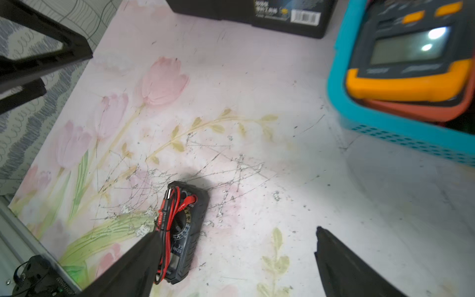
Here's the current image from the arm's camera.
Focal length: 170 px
<question>Is the black multimeter at (x=411, y=62) left or right of the gripper, and by how much in mm? Answer in JSON. Use signs: + is left.</question>
<answer>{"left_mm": -131}</answer>
<question>How far forward, along the gripper's axis, is the turquoise basket at (x=368, y=125) from the tips of the jaws in mm? Answer in JSON.</question>
<answer>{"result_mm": 68}</answer>
<question>What two moves in the plane at right angles to the fingers would put the TCP in line with the turquoise basket at (x=368, y=125) in mm? Answer in JSON. Count left and down as positive.</question>
<answer>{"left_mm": -109, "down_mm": -41}</answer>
<question>Does the TCP fall short of the black multimeter at (x=411, y=62) after 40 mm along its heading? Answer in JSON.</question>
<answer>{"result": true}</answer>
